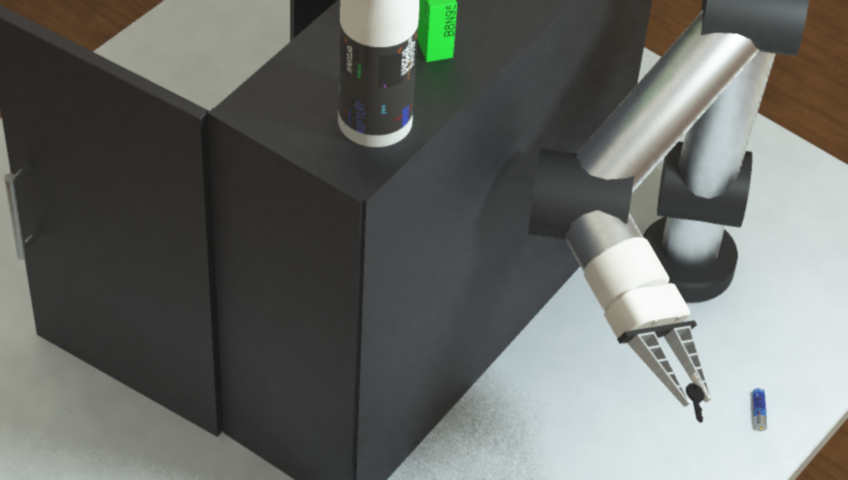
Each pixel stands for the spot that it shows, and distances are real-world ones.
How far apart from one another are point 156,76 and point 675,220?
0.704 m

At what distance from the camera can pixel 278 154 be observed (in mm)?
1825

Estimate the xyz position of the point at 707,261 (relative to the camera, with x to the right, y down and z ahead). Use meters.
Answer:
(0.330, 0.025, 2.372)

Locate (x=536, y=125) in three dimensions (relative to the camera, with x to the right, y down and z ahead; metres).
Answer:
(0.114, -0.116, 2.058)

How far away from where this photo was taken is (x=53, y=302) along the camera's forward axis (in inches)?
88.10

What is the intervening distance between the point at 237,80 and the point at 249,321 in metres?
0.618

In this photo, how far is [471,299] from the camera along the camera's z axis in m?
2.151

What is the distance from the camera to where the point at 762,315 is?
7.813 feet

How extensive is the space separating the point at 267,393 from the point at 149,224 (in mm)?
230

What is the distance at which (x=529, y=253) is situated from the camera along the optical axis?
2237 mm

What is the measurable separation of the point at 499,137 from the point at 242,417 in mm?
443

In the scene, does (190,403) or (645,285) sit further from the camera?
(190,403)

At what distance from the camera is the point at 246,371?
211.7cm

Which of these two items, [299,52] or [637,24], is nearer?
[299,52]

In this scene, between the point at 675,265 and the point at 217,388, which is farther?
the point at 675,265

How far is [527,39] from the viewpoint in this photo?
1936 mm

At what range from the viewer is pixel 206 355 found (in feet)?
6.976
